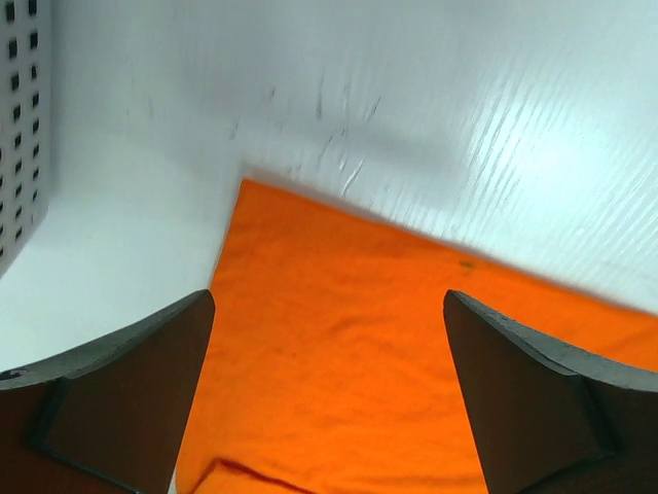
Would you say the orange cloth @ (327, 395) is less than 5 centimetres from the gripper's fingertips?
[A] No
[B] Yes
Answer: A
